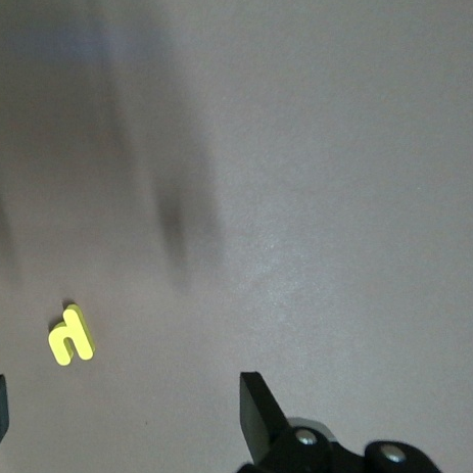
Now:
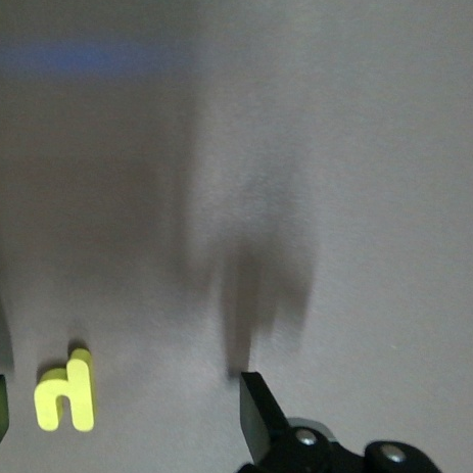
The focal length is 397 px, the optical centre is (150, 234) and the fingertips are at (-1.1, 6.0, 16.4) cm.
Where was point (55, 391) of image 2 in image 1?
[62, 335]
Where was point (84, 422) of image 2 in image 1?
[86, 353]
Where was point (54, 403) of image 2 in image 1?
[63, 343]
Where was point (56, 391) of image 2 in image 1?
[62, 335]
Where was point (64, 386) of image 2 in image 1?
[66, 330]
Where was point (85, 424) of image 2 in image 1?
[87, 354]
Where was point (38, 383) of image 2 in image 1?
[50, 332]
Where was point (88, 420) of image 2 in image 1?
[88, 351]
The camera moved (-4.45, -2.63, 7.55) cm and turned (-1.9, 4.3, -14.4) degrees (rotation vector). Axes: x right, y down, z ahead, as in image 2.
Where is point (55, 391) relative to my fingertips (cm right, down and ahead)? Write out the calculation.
Match in image 1: (62, 335)
Lens distortion: small
With the camera's turn undone = (62, 335) rotated by (1.9, -4.3, 14.4) degrees = (10, 294)
Shift in y = 294 − 391 = -97 px
Pixels from centre = 294 − 234 = 60 px
Depth = (focal length × move down − pixels from centre × move ahead) ÷ shift = (397 × (-2.63) − 60 × 7.55) ÷ (-97) = (-1044.11 − 453) ÷ (-97) = -1497.11 ÷ (-97) = 15.4 cm
Right of the camera = (x − centre x) × depth ÷ focal length = (55 − 150) × 15.4 ÷ 397 = -3.7 cm
Down from the camera = (y − centre y) × depth ÷ focal length = (391 − 234) × 15.4 ÷ 397 = 6.1 cm
From the fingertips = (right, down, depth) − fingertips = (-3.7, 6.1, 15.4) − (-1.1, 6.0, 16.4) = (-2.6, 0.1, -1.0) cm
Between the fingers? maybe
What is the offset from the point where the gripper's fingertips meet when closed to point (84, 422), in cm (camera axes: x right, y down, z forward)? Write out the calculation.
Match in image 1: (86, 353)
Lens distortion: small
With the camera's turn undone = (86, 353) rotated by (1.9, -4.3, 14.4) degrees = (30, 317)
Shift in y = 317 − 422 = -105 px
Pixels from centre = 317 − 234 = 83 px
Depth = (focal length × move down − pixels from centre × move ahead) ÷ shift = (397 × (-2.63) − 83 × 7.55) ÷ (-105) = (-1044.11 − 626.65) ÷ (-105) = -1670.76 ÷ (-105) = 15.9 cm
Right of the camera = (x − centre x) × depth ÷ focal length = (84 − 150) × 15.9 ÷ 397 = -2.6 cm
Down from the camera = (y − centre y) × depth ÷ focal length = (422 − 234) × 15.9 ÷ 397 = 7.5 cm
From the fingertips = (right, down, depth) − fingertips = (-2.6, 7.5, 15.9) − (-1.1, 6.0, 16.4) = (-1.5, 1.5, -0.5) cm
Between the fingers? maybe
